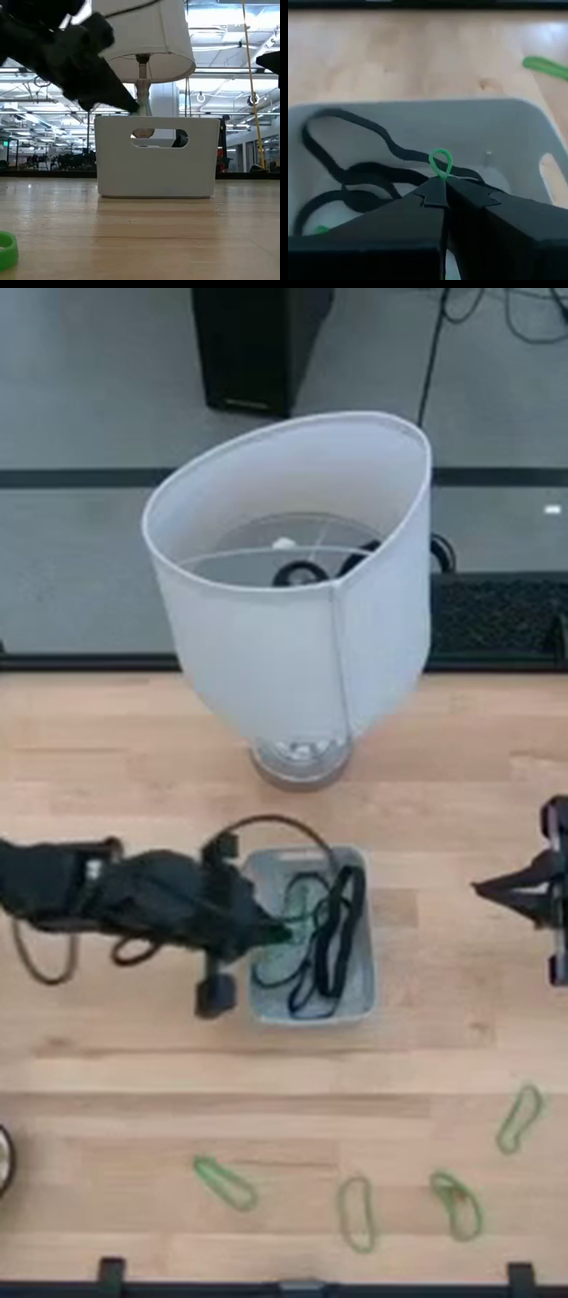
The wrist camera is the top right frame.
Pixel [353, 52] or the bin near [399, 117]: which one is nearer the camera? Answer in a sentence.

Comparing pixel [353, 52] and the bin near [399, 117], the smaller distance from the camera belongs to the bin near [399, 117].

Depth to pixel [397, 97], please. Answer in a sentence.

Pixel [397, 97] appears at a camera distance of 276 mm.

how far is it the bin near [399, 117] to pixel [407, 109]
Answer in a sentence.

Measured point to point, the bin near [399, 117] and pixel [407, 109] are 8 mm apart.

